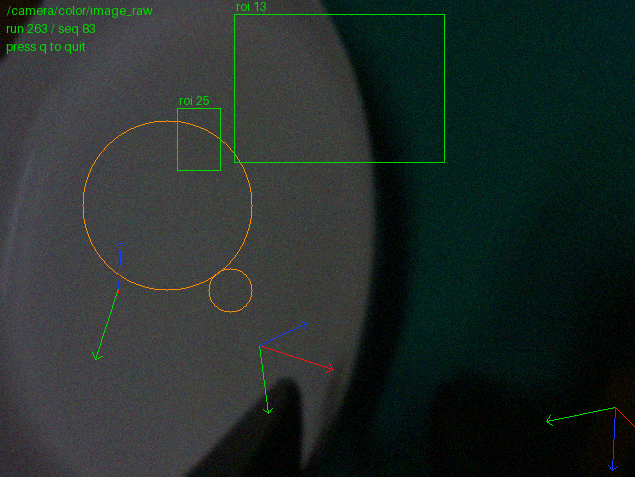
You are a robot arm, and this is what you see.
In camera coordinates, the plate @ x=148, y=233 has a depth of 16.7 centimetres.
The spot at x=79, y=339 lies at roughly 17.9 centimetres from the camera.
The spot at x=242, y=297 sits 14.2 centimetres from the camera.
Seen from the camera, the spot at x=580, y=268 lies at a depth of 9.3 centimetres.
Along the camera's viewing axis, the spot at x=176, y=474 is 14.3 centimetres out.
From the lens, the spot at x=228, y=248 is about 14.7 centimetres away.
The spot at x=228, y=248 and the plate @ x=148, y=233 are 3.7 centimetres apart.
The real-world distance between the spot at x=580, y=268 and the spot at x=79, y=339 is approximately 16.5 centimetres.
